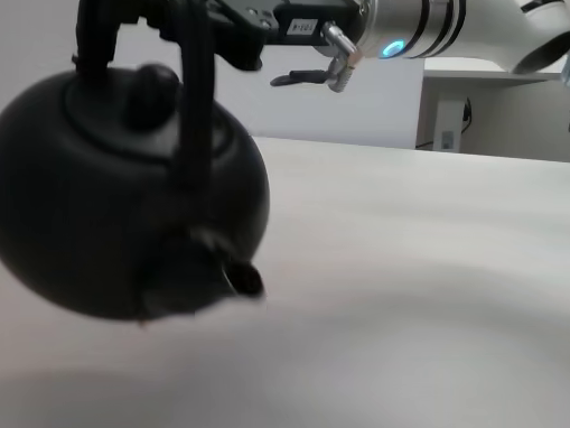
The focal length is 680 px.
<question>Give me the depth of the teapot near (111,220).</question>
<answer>25.5 centimetres</answer>
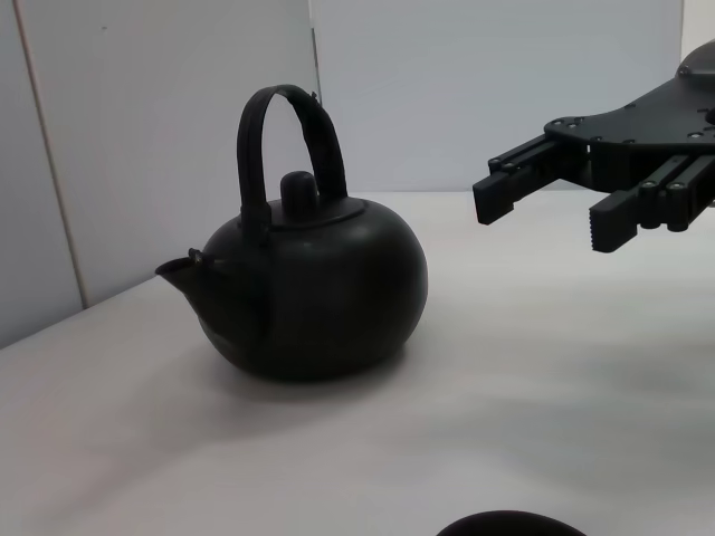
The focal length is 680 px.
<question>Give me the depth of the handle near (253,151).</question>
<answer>34.3 centimetres</answer>
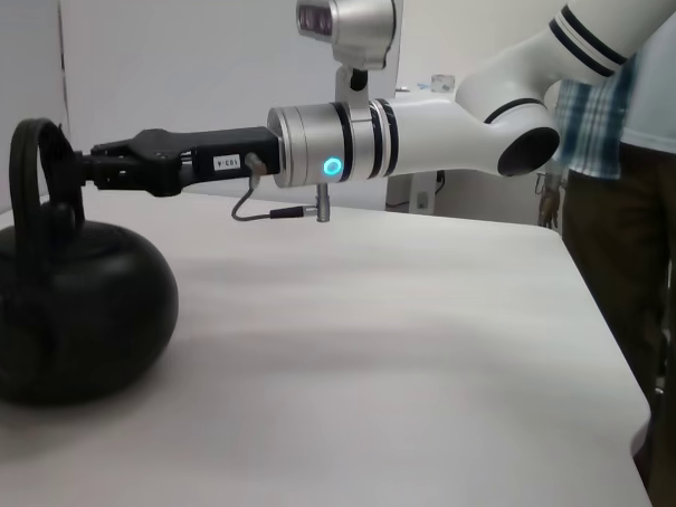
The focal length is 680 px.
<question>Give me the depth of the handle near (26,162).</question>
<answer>35.8 centimetres</answer>
